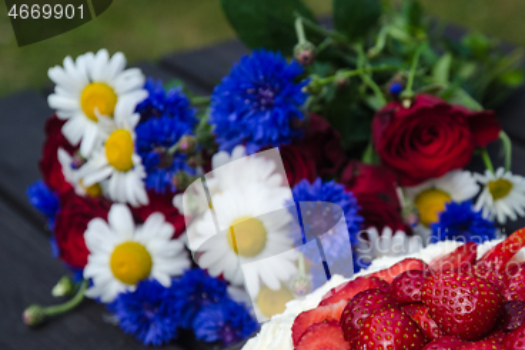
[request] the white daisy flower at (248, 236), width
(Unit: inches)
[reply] To fit around the white daisy flower at (248, 236), the fingers should spread 1.7 inches.
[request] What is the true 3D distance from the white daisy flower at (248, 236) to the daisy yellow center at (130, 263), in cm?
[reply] distance from the white daisy flower at (248, 236) to the daisy yellow center at (130, 263) is roughly 5.7 centimeters
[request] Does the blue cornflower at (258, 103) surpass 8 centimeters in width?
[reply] No.
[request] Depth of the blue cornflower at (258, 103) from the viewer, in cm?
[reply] The blue cornflower at (258, 103) sits 43.8 centimeters from the camera.
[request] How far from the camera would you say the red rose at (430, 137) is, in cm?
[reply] The red rose at (430, 137) sits 46.2 centimeters from the camera.
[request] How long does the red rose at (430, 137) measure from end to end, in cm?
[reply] Tip to tip, the red rose at (430, 137) measures about 5.4 centimeters.
